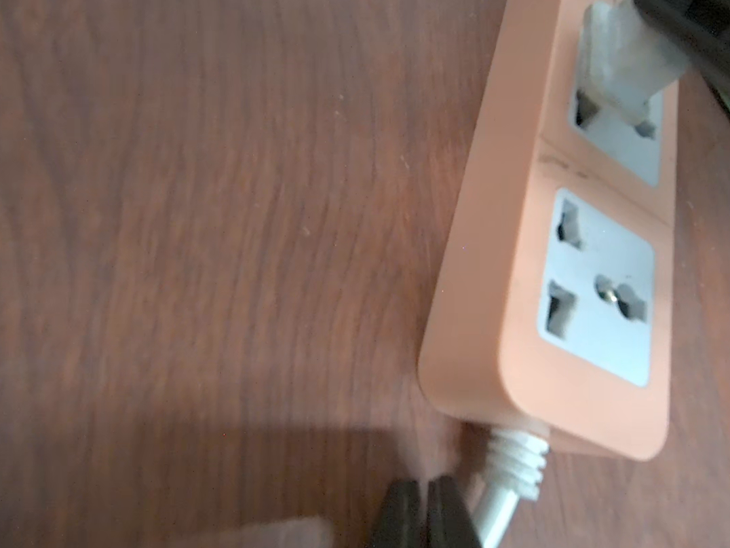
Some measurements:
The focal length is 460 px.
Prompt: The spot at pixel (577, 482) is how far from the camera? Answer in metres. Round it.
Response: 0.12 metres

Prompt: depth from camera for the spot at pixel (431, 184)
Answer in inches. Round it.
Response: 5 inches

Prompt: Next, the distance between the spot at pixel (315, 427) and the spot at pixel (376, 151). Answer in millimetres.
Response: 59 millimetres

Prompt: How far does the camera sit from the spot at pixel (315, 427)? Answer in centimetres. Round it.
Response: 9 centimetres

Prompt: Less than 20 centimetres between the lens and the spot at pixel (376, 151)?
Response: yes

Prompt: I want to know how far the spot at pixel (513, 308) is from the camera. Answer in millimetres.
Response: 82 millimetres

